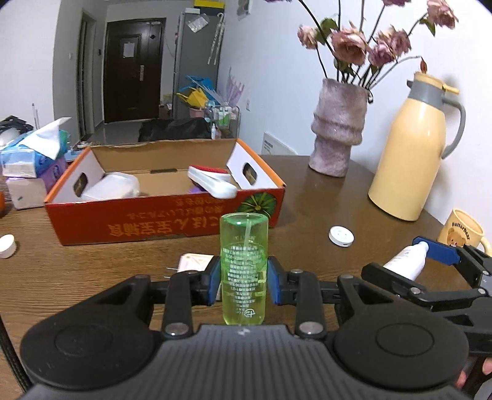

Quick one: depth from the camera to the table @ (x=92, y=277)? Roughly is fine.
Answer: 22cm
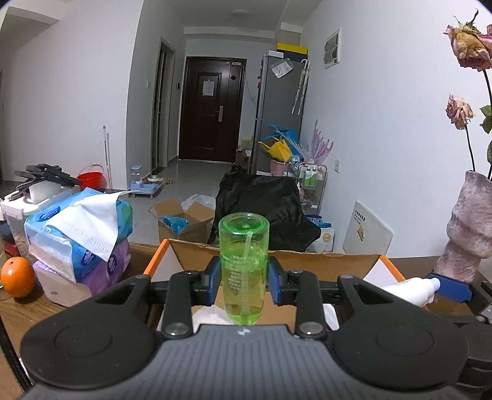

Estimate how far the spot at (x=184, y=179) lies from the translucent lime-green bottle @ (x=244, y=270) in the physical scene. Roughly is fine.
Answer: 327cm
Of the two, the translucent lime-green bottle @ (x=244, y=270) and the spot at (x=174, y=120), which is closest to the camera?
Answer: the translucent lime-green bottle @ (x=244, y=270)
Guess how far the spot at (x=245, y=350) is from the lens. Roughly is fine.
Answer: 5cm
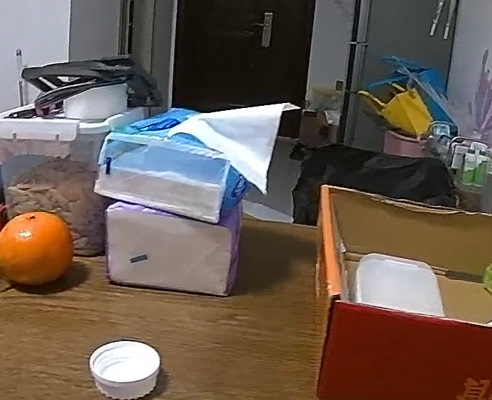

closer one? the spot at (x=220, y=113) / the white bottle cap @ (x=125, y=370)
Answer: the white bottle cap @ (x=125, y=370)
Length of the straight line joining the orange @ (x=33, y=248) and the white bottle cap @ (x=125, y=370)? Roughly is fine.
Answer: 15cm
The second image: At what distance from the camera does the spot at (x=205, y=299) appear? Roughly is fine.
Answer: 10cm
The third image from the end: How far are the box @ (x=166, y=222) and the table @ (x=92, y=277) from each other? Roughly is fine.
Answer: 12cm
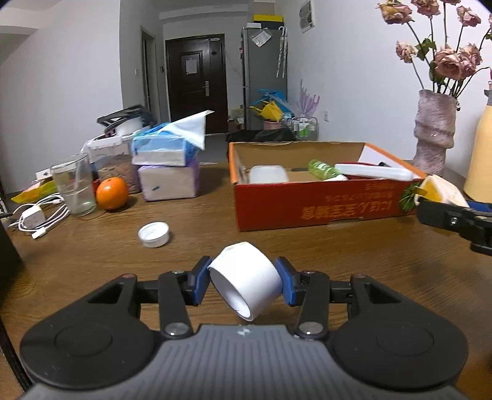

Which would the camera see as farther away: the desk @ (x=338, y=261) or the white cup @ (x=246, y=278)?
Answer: the desk
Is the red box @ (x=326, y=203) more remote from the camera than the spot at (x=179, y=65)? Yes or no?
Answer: no
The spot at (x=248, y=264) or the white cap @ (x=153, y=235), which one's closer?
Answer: the spot at (x=248, y=264)
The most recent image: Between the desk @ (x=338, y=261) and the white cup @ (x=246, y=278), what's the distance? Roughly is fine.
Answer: 17cm
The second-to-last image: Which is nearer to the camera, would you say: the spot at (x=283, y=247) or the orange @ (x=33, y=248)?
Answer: the orange @ (x=33, y=248)
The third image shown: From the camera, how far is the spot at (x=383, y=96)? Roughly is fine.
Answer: 268cm
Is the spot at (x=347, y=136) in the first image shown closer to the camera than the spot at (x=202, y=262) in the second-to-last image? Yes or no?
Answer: no
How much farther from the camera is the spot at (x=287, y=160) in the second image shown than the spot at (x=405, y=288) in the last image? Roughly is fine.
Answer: 208cm
